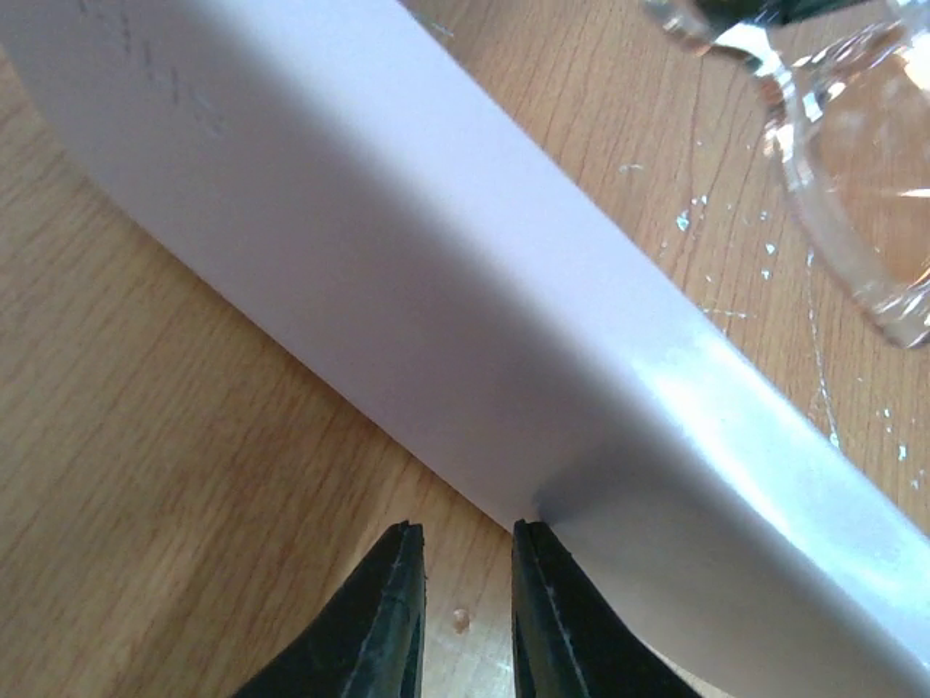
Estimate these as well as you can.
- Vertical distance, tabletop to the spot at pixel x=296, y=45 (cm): 7.3
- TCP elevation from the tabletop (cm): 2.8
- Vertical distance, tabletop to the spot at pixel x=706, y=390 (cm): 7.5
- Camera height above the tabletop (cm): 11.9
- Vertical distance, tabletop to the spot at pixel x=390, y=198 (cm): 7.0
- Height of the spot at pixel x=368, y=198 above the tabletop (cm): 6.8
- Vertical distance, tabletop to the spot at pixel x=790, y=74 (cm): 0.0
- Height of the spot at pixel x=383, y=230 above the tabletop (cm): 6.5
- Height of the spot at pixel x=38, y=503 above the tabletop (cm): 0.0
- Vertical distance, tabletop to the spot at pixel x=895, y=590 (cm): 7.6
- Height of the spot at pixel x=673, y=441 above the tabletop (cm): 7.3
